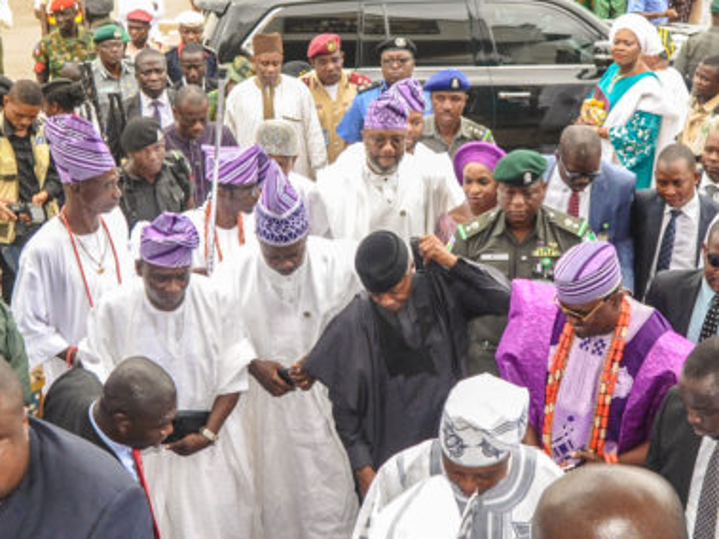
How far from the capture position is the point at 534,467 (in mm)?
3609

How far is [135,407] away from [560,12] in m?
6.87

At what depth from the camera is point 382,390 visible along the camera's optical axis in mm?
4845

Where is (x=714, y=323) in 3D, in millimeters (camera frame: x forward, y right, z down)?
(4837, 1502, 228)

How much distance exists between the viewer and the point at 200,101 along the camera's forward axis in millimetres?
7569

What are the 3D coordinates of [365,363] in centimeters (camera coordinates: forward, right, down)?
(479, 2, 39)

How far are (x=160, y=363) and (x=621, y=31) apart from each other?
167 inches

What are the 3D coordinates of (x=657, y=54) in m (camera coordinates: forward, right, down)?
(7.91, 2.03, -1.46)

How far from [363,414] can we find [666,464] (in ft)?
4.59

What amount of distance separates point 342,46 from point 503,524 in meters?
6.73

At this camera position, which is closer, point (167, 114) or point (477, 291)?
point (477, 291)

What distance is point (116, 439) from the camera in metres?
4.17

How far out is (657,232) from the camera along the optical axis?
237 inches

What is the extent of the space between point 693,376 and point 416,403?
57.7 inches

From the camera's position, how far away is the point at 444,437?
11.4 ft

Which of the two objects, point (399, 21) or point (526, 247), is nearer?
point (526, 247)

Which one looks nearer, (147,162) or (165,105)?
(147,162)

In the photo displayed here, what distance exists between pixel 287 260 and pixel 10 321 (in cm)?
121

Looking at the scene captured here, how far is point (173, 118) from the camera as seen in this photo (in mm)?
8502

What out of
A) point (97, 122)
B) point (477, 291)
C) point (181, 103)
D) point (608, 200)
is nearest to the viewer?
point (477, 291)

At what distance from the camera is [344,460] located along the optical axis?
545 centimetres

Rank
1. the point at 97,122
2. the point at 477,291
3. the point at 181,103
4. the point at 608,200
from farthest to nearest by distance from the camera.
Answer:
the point at 97,122 → the point at 181,103 → the point at 608,200 → the point at 477,291

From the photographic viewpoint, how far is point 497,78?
964 cm
